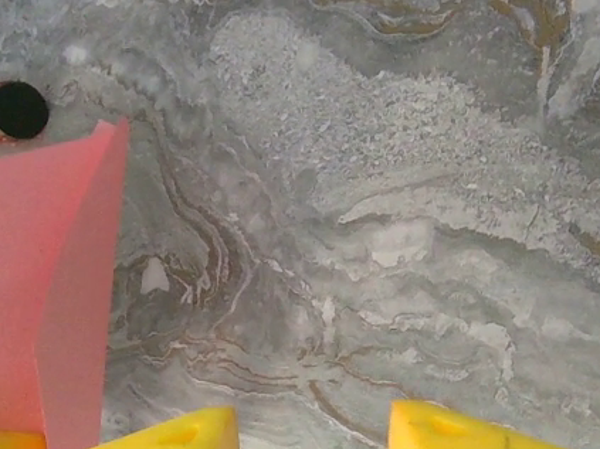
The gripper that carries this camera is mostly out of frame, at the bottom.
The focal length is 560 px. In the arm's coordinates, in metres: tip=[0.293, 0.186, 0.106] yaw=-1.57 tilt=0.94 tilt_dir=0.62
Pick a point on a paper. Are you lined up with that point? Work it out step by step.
Paper: at (17, 228)
Where the gripper would land, going straight down: (506, 404)
Error right in the picture ≈ -0.156 m
Error up in the picture ≈ 0.068 m
Picture right, in the arm's axes = (cos(yaw), sin(yaw)) = (cos(-1.57), sin(-1.57)) = (0.001, -1.000)
Picture up, in the arm's axes = (-sin(yaw), cos(yaw)) = (1.000, 0.001)
Move = error right × picture right + error up × picture up = -0.156 × (0.001, -1.000) + 0.068 × (1.000, 0.001) = (0.068, 0.156) m
Goal = tip + move = (0.293, 0.186) + (0.068, 0.156) = (0.361, 0.342) m
Distance to move = √(0.068² + 0.156²) = 0.170 m
Lined up (within 0.02 m)? 0.170 ≥ 0.02, so no
